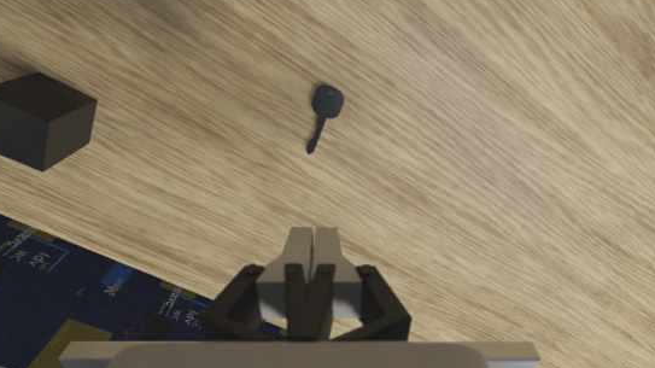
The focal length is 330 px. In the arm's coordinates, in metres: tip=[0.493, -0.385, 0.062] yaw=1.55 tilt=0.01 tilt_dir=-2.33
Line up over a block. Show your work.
Block: at (33, 120)
Where the gripper would land: (325, 140)
Gap right in the image ≈ -0.170 m
Gap up in the image ≈ 0.030 m
Image right, in the arm's axes = (cos(yaw), sin(yaw)) = (cos(1.55), sin(1.55)) = (0.021, 1.000)
Image up, in the arm's axes = (-sin(yaw), cos(yaw)) = (-1.000, 0.021)
Move = gap right * image right + gap up * image up = -0.170 * (0.021, 1.000) + 0.030 * (-1.000, 0.021) = (-0.034, -0.169) m
Goal = tip + move = (0.493, -0.385) + (-0.034, -0.169) = (0.459, -0.554) m
Distance to move = sqrt((-0.034)^2 + (-0.169)^2) = 0.172 m
Lined up before the move (within 0.02 m)? 0.172 >= 0.02, so no
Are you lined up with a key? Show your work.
Key: at (325, 110)
Where the gripper would land: (325, 140)
Gap right in the image ≈ 0.001 m
Gap up in the image ≈ 0.024 m
Image right, in the arm's axes = (cos(yaw), sin(yaw)) = (cos(1.55), sin(1.55)) = (0.021, 1.000)
Image up, in the arm's axes = (-sin(yaw), cos(yaw)) = (-1.000, 0.021)
Move = gap right * image right + gap up * image up = 0.001 * (0.021, 1.000) + 0.024 * (-1.000, 0.021) = (-0.024, 0.002) m
Goal = tip + move = (0.493, -0.385) + (-0.024, 0.002) = (0.469, -0.383) m
Distance to move = sqrt((-0.024)^2 + 0.002^2) = 0.024 m
Lined up (within 0.02 m)? 0.024 >= 0.02, so no
